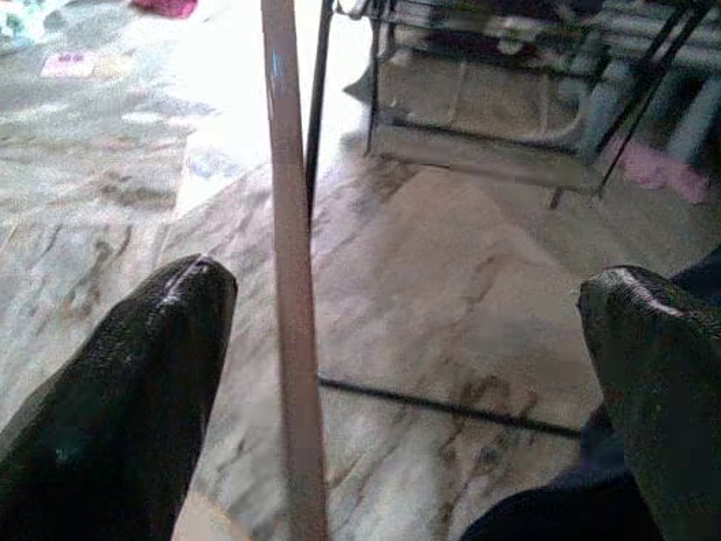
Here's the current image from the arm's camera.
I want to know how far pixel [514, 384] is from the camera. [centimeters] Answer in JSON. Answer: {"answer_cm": 90.9}
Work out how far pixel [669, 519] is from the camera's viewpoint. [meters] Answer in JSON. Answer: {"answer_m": 0.074}
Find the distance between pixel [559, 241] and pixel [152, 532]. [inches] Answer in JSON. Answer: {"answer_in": 45.2}
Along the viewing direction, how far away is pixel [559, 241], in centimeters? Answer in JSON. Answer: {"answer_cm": 112.8}
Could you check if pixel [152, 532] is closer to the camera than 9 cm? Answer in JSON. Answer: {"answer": true}
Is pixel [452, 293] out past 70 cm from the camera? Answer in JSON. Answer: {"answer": true}
